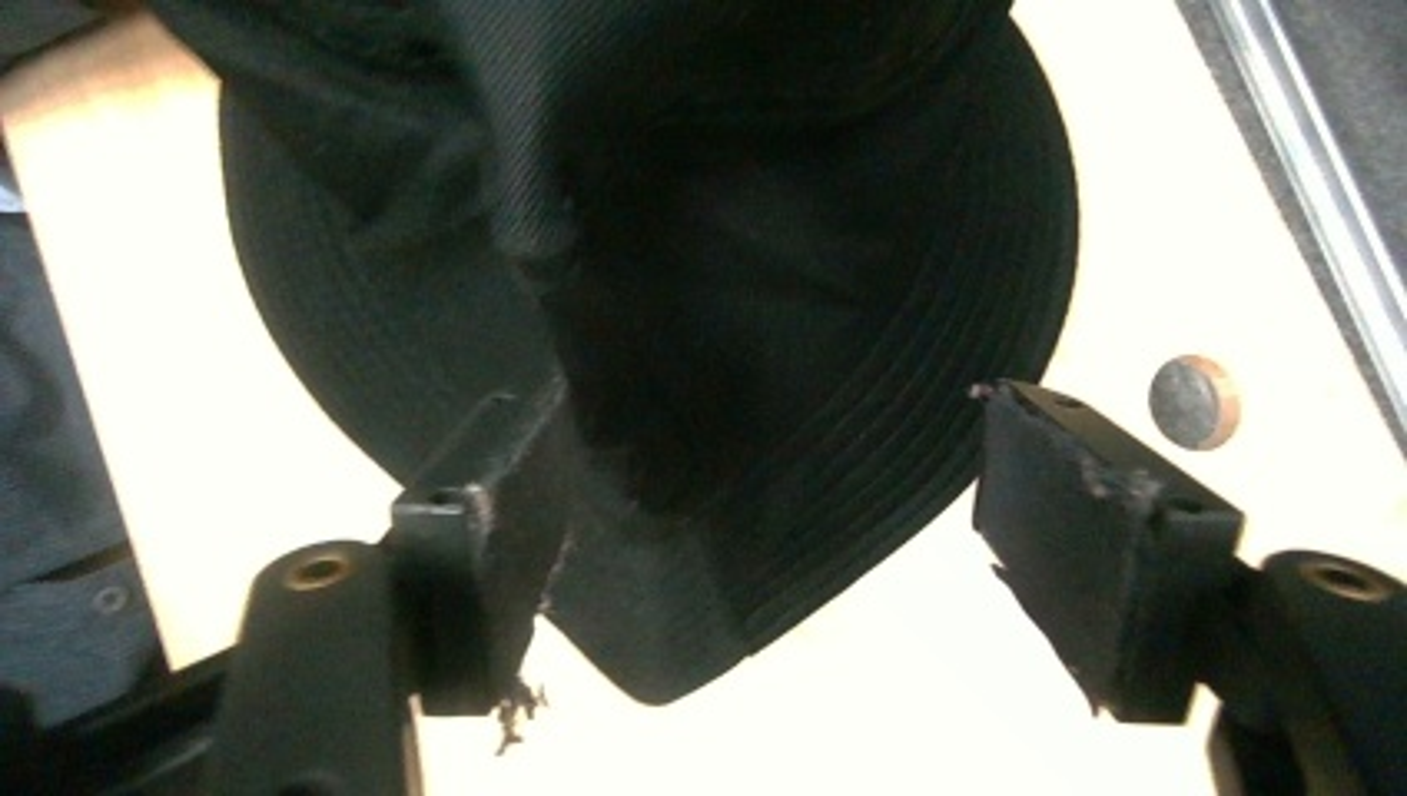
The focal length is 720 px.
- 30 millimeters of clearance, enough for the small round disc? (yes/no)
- No
